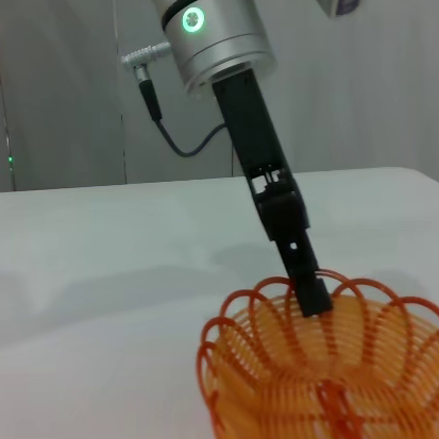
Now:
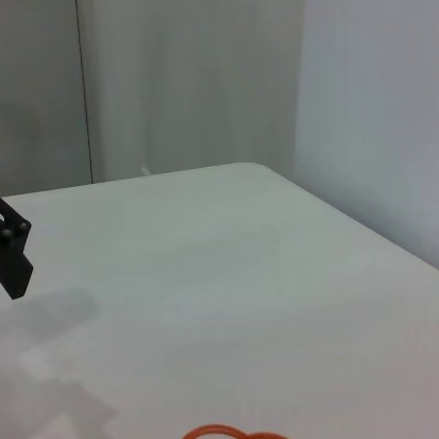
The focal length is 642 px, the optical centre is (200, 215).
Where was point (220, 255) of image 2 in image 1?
[371, 242]
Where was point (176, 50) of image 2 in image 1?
[333, 65]
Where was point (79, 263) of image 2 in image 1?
[241, 235]
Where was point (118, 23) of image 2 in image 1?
[276, 41]
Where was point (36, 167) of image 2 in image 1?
[183, 174]
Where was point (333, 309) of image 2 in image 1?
out of view
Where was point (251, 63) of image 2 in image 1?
[409, 75]
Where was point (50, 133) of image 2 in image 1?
[199, 144]
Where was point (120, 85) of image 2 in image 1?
[271, 100]
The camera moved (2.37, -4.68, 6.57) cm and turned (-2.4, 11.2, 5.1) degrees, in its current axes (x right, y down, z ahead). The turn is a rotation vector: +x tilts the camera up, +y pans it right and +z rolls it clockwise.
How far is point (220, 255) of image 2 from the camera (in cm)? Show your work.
In image 1: (371, 242)
Lens distortion: small
Corrected for the turn = (371, 242) rotated by (2.4, -11.2, -5.1) degrees = (242, 205)
Disparity in y = 205 − 255 = -50 px
Pixels from centre = 205 − 215 = -10 px
Depth = (focal length × move down − pixels from centre × move ahead) ÷ disparity = (642 × (-4.68) − (-10) × 6.57) ÷ (-50) = (-3004.56 − (-65.7)) ÷ (-50) = -2938.86 ÷ (-50) = 58.8 cm
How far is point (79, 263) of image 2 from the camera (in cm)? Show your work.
In image 1: (241, 235)
Lens distortion: small
Corrected for the turn = (241, 235) rotated by (2.4, -11.2, -5.1) degrees = (116, 210)
Disparity in y = 210 − 263 = -53 px
Pixels from centre = 210 − 215 = -5 px
Depth = (focal length × move down − pixels from centre × move ahead) ÷ disparity = (642 × (-4.68) − (-5) × 6.57) ÷ (-53) = (-3004.56 − (-32.85)) ÷ (-53) = -2971.71 ÷ (-53) = 56.1 cm
